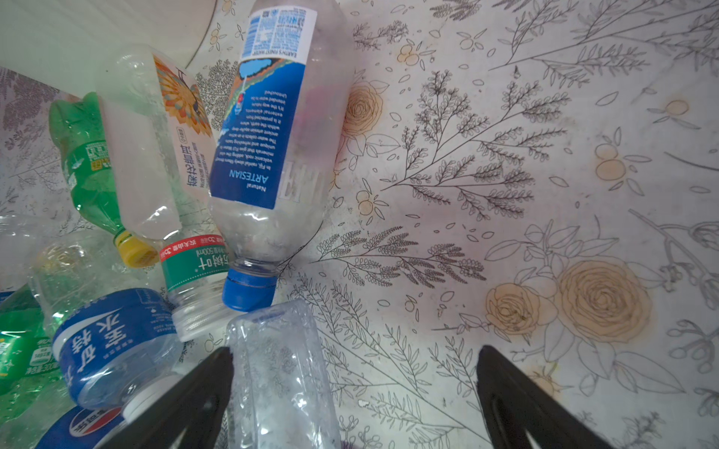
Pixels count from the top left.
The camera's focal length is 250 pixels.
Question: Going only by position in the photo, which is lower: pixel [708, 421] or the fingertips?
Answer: pixel [708, 421]

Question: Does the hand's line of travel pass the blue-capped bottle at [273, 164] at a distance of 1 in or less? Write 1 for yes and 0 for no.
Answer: 0

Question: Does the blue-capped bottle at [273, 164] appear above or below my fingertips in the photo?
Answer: above

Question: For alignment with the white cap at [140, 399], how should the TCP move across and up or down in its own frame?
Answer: 13.3 cm left, then 7.8 cm down

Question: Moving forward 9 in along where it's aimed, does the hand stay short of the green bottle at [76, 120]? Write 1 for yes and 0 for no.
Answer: 0

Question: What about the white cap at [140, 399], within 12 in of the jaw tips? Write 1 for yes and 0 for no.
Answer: 1

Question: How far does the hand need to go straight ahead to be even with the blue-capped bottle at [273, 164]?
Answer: approx. 6.8 cm

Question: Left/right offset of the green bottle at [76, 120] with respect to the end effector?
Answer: 23.5 cm left

